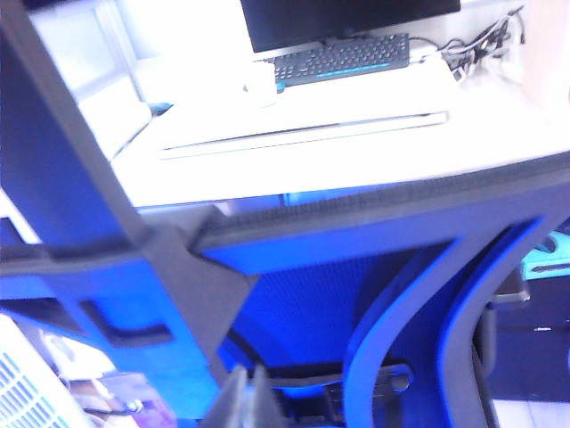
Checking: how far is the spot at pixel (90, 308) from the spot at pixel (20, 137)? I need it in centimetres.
8.1
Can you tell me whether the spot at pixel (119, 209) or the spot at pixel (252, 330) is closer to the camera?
spot at pixel (119, 209)
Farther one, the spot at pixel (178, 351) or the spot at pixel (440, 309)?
spot at pixel (440, 309)
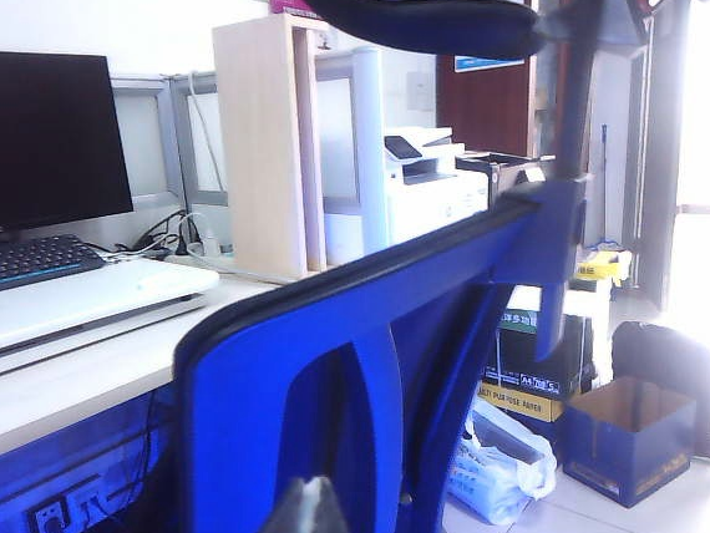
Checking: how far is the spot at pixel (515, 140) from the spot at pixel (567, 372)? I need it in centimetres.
97.9
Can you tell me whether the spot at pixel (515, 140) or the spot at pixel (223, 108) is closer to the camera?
spot at pixel (223, 108)
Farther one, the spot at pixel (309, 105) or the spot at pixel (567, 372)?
spot at pixel (567, 372)
